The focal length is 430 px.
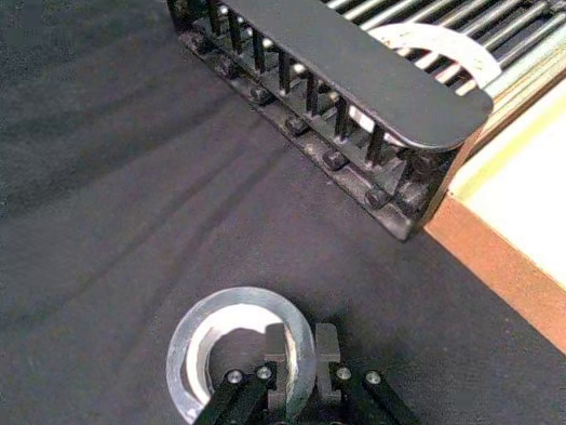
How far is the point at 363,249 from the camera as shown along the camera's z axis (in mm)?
213

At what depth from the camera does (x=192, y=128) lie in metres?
0.26

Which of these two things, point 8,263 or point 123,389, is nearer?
point 123,389

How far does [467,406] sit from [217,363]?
0.11m

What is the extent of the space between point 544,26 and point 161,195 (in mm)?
272

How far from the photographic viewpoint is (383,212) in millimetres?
217

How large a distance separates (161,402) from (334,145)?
0.15 meters

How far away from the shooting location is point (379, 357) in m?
0.19

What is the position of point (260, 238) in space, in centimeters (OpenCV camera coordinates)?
(-1.1, 1.3, 21.9)

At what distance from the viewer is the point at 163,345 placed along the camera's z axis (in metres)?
0.19

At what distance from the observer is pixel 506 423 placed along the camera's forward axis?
6.80 inches

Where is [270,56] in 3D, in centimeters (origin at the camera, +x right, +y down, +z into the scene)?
(-0.7, -9.4, 25.5)

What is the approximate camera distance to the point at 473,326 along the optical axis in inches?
7.58

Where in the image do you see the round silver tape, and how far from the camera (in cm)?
(194,345), 18.3 cm

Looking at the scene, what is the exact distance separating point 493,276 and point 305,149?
11.6 centimetres

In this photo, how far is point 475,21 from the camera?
0.29 meters

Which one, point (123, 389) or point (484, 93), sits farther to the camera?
point (123, 389)

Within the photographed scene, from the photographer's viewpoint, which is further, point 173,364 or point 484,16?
point 484,16
